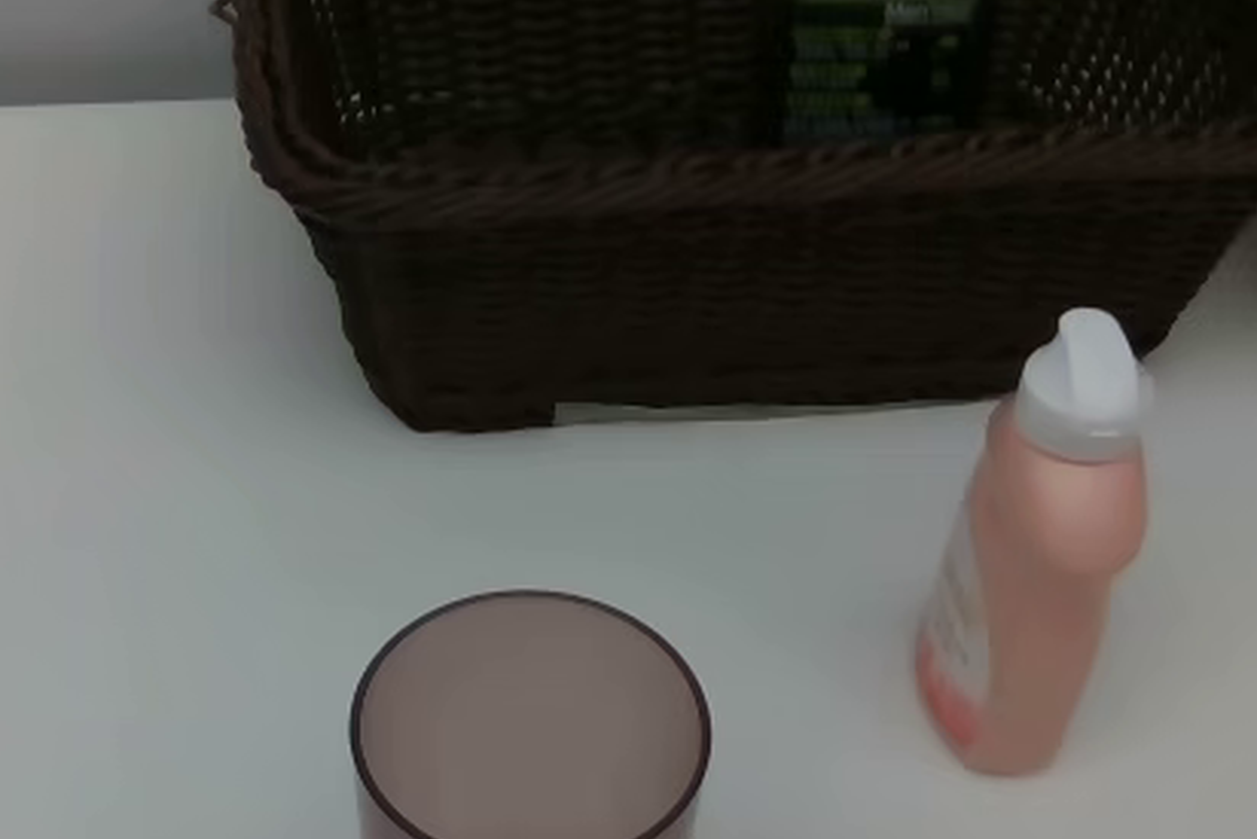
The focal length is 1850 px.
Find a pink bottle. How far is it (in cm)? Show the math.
Location: (1057, 504)
Edges: (961, 514), (1123, 570)
Span in the image = √((1123 − 961)² + (570 − 514)²) = 171 px
Physical span ≈ 4.1 cm
Distance from the camera = focal length × physical span ÷ span in the image = 1850 × 4.1 ÷ 171 = 44.4 cm
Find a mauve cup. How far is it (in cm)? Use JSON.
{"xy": [532, 733], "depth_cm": 40.0}
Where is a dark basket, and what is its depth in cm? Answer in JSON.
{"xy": [498, 129], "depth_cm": 64.4}
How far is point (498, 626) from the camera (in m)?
0.380
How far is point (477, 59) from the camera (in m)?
0.633
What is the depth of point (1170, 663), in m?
0.500
